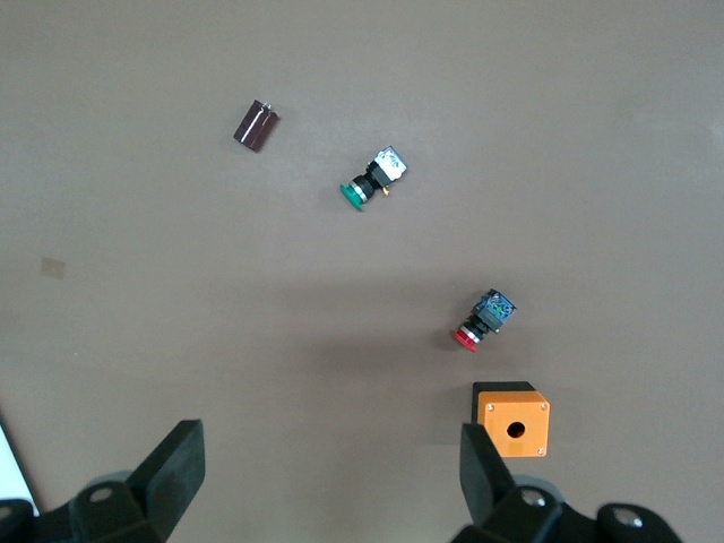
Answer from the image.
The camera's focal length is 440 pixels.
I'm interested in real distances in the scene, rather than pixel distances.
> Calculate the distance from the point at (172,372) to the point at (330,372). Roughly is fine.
approx 210 millimetres
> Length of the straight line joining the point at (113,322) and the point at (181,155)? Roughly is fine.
Just about 235 millimetres.
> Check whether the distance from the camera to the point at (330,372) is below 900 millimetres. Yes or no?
yes
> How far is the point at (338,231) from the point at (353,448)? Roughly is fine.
It comes to 295 millimetres.
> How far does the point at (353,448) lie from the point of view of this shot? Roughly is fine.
About 594 millimetres from the camera.
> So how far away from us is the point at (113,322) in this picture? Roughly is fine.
Roughly 566 millimetres.
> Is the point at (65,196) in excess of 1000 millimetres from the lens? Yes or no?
no
